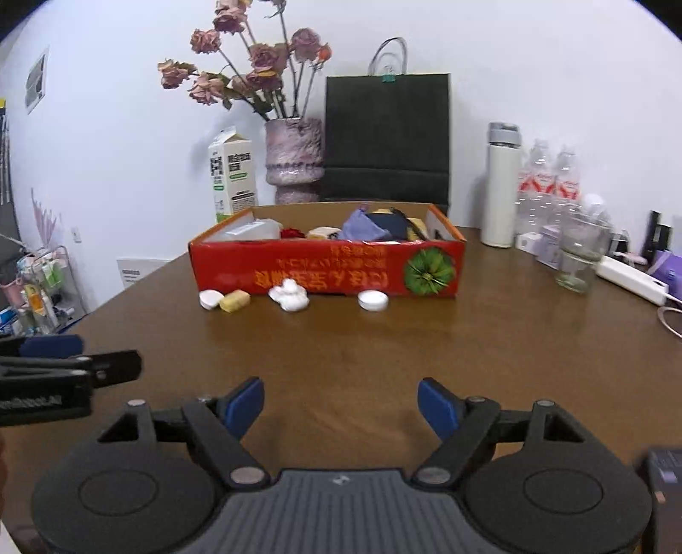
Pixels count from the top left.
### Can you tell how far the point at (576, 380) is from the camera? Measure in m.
0.220 m

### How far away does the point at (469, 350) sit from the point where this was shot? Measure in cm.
27.0 cm

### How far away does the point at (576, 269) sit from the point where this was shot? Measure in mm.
360 mm

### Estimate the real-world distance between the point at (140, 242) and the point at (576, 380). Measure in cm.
128.4 cm

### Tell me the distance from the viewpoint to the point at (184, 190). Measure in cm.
84.8 cm

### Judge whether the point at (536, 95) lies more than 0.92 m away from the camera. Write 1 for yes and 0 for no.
0

